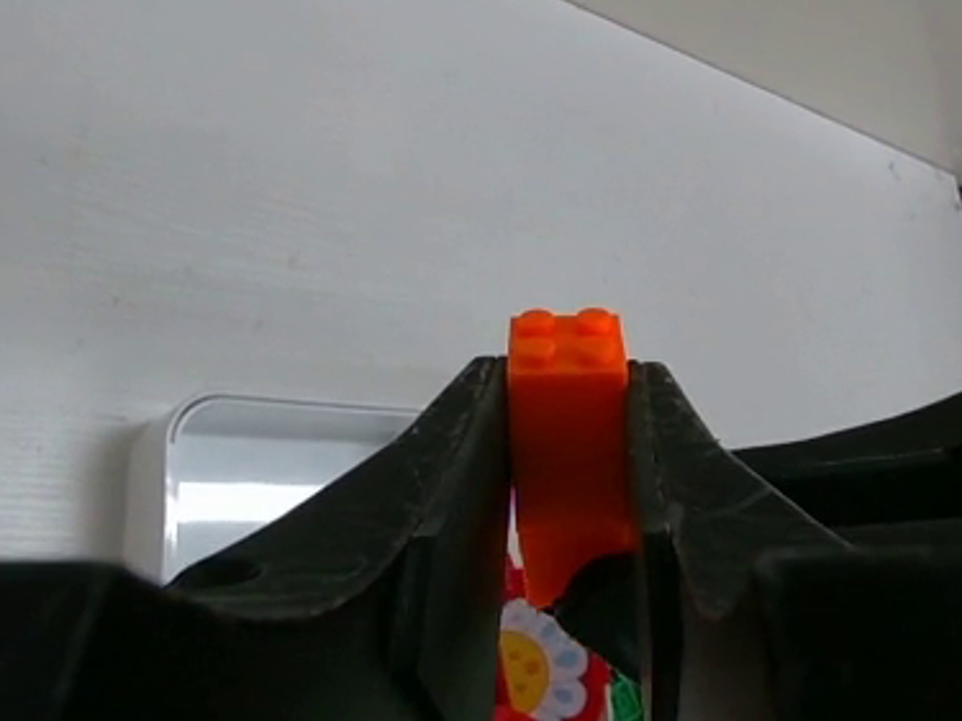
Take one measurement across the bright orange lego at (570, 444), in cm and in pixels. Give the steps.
True span ≈ 3.7 cm
Opposite edges: (563, 317), (578, 568)
Apparent span = sqrt((578 - 563)^2 + (568 - 317)^2) = 251 px
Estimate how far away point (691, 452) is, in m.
0.104
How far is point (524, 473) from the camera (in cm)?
13.7
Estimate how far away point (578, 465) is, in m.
0.138
